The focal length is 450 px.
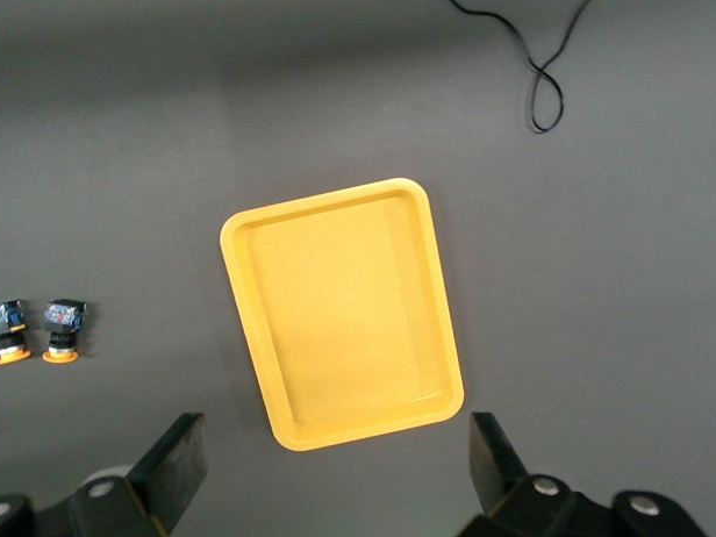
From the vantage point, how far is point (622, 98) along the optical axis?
57.7 centimetres

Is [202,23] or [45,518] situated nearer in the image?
[45,518]

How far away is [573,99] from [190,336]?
59.8cm

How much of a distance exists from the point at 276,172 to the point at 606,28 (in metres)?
0.456

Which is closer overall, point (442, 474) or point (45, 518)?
point (45, 518)

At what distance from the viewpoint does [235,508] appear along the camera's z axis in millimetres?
663

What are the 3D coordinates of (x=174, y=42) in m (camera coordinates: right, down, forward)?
(-0.226, -0.279, 0.552)

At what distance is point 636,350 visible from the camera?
636 mm

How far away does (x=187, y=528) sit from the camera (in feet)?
2.185

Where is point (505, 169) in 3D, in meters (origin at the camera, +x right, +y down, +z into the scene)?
(0.193, -0.130, 0.588)

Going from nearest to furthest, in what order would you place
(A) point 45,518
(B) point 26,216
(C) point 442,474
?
(A) point 45,518
(B) point 26,216
(C) point 442,474

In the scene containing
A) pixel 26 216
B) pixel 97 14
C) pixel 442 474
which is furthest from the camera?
pixel 442 474

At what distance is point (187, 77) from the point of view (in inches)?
22.04

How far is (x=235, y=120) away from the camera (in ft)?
1.869

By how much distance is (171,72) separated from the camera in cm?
55.8

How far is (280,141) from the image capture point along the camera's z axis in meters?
0.575

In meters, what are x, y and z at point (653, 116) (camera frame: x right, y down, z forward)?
(0.386, -0.198, 0.581)

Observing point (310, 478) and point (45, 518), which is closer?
point (45, 518)

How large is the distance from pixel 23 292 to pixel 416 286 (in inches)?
20.86

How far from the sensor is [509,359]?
633mm

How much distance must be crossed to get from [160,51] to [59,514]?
58.3cm

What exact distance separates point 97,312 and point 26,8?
38.2 centimetres

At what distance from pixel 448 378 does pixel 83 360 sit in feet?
1.660
